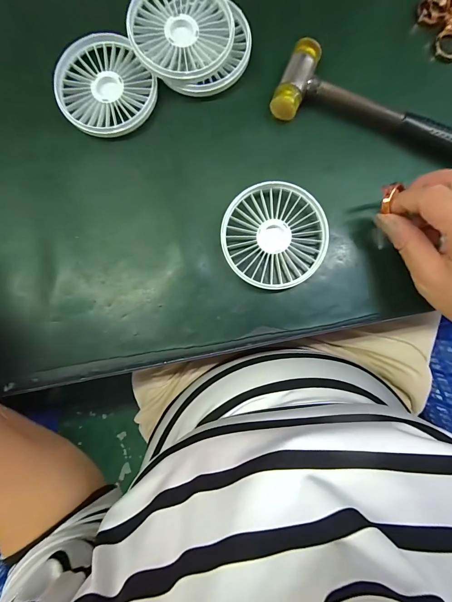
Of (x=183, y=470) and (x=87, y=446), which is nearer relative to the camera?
(x=183, y=470)

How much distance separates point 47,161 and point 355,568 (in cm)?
36.0

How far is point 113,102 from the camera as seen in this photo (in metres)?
0.27

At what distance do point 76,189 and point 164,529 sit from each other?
0.882 feet

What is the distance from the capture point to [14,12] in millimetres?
295

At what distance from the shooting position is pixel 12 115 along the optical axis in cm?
27.0

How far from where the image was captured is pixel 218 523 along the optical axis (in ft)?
0.56

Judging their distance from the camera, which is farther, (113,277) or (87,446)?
(87,446)

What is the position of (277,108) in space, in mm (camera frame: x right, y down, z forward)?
(44, -166, 255)

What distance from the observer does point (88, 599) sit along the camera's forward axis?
0.525ft

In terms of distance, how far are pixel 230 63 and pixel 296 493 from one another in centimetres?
34.0

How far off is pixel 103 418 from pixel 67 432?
11.3cm

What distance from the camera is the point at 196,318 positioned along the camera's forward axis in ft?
0.86

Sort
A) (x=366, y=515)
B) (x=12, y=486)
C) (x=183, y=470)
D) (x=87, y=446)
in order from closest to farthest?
(x=366, y=515), (x=183, y=470), (x=12, y=486), (x=87, y=446)

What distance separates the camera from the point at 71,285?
26.3 centimetres

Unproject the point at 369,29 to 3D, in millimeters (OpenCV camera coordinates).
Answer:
(232, -439, 479)

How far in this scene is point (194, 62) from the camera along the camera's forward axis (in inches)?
10.10

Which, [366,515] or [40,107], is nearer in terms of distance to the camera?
[366,515]

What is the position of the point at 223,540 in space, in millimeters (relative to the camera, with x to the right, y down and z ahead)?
(-1, 133, 164)

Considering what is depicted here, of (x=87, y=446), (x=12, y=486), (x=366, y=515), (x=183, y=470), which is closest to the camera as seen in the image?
(x=366, y=515)

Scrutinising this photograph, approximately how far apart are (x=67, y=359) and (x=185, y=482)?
14.8 centimetres

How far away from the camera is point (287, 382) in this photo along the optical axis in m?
0.30

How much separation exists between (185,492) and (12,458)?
0.16 metres
